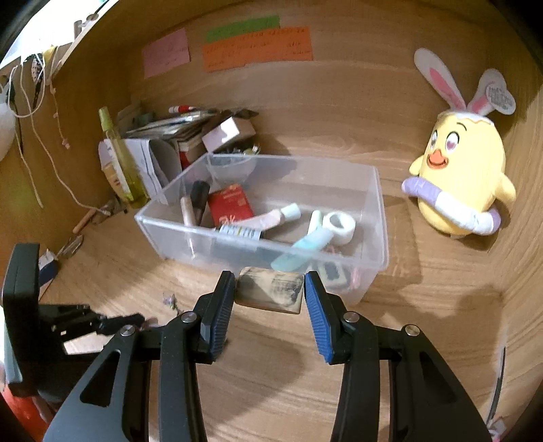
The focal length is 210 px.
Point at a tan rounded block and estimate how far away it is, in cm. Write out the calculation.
Location: (270, 289)
Opposite edges: (266, 310), (271, 269)
Size in pixels = sqrt((271 - 266)^2 + (310 - 269)^2) = 41 px
Physical size ≈ 2.4 cm
Depth = focal length * physical size / size in pixels = 210 * 2.4 / 41 = 12.3 cm
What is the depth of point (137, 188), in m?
0.36
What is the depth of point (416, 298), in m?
0.17
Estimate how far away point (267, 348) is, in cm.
16.7
